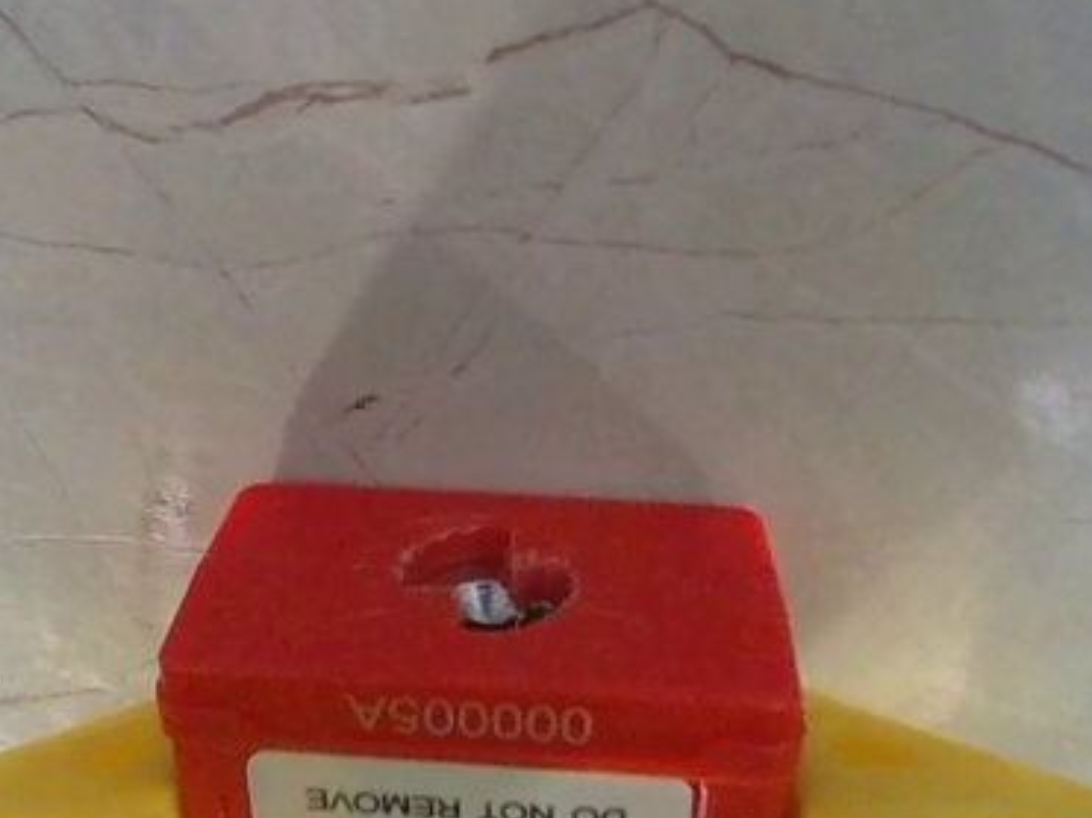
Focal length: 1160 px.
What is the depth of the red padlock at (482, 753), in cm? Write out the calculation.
Actual size ≈ 3.6 cm
Edge pixels: (178, 753), (799, 753)
Size in the image = 799 - 178 = 621 px
Depth = focal length * actual size / size in the image = 1160 * 3.6 / 621 = 6.7 cm
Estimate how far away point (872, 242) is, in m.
0.073
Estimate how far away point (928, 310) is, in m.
0.075
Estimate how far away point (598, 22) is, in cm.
6.9
